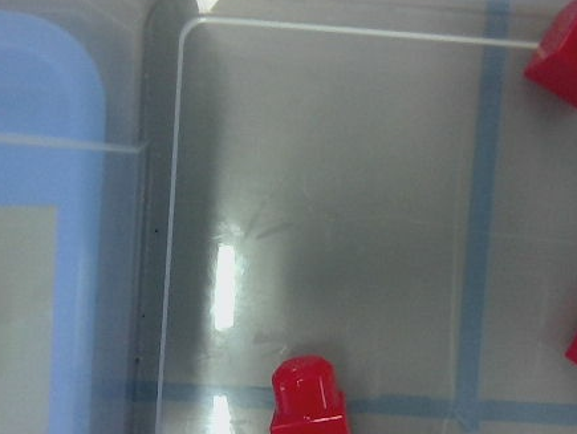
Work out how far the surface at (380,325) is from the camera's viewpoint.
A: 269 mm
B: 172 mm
A

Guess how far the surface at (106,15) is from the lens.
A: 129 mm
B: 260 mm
B

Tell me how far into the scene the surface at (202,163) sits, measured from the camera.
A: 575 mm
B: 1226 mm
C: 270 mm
C

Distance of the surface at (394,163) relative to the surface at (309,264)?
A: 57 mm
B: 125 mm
A

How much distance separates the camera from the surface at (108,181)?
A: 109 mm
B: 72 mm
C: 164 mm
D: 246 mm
D

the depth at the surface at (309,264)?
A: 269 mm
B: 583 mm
A

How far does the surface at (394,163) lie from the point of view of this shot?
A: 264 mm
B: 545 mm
A

